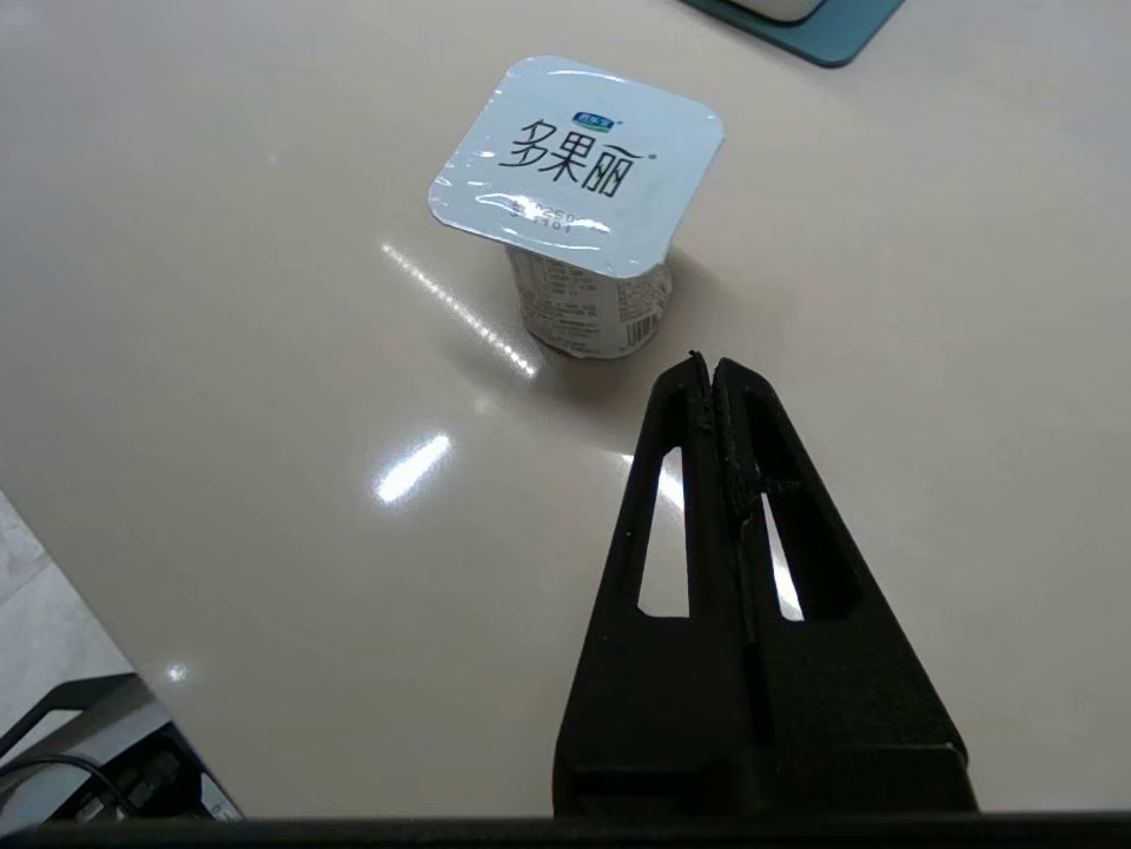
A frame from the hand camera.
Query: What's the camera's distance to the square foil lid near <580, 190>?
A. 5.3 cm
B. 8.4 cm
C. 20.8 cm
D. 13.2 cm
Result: C.
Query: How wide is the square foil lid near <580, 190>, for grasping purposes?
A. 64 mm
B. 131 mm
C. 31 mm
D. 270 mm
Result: A.
